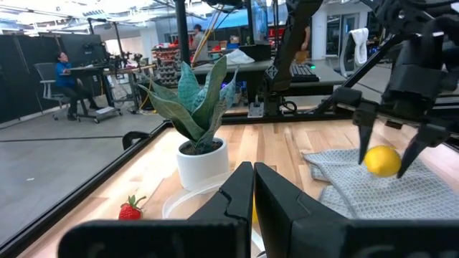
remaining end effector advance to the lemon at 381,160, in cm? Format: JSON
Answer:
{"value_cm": 18.6}
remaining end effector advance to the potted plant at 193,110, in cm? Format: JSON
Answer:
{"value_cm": 29.6}
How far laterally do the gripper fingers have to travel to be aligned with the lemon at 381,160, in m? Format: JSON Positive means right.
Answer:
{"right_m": 0.194}
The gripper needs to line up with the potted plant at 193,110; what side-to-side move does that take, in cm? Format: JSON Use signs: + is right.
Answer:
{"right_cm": -7.6}
